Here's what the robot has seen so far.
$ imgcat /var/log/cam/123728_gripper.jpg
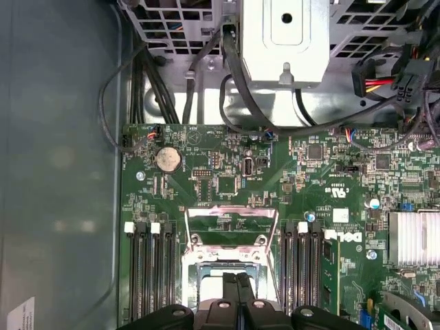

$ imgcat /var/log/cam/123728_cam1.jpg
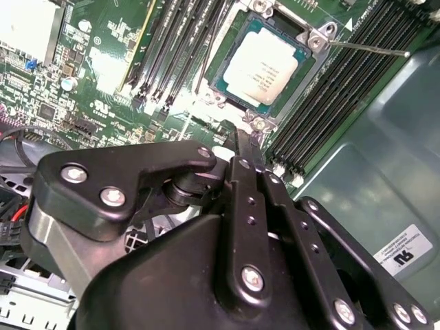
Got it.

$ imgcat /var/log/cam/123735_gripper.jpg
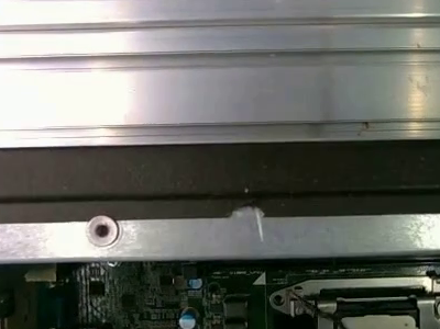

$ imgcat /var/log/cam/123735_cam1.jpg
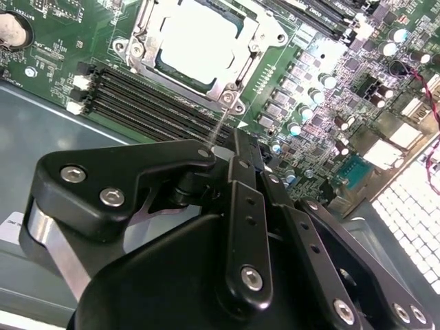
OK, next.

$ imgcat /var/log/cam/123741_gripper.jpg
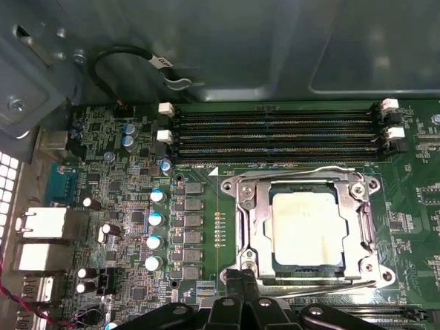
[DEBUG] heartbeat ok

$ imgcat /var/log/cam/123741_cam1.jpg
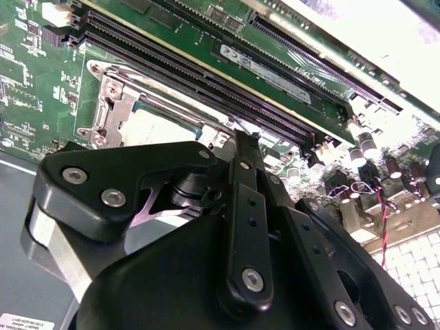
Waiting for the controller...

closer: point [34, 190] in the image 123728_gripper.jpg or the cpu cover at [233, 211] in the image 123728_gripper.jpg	point [34, 190] in the image 123728_gripper.jpg
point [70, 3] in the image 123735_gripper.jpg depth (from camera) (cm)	24.7
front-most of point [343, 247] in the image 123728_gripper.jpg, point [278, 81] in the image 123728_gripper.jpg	point [278, 81] in the image 123728_gripper.jpg
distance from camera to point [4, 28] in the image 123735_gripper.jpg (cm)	25.1
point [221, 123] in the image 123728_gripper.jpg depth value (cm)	24.3
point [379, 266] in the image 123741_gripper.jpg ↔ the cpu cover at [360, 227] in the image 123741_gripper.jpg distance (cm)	2.5
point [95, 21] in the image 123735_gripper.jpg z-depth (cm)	24.6
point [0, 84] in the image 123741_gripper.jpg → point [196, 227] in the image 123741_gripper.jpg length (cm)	12.4
